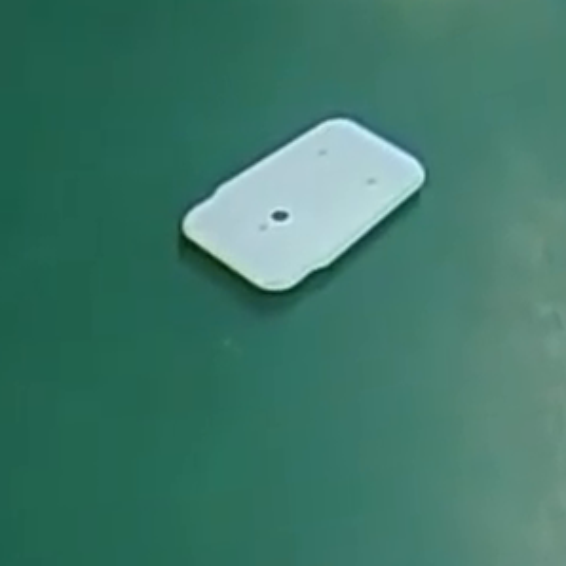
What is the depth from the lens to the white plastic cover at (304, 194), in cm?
44.5
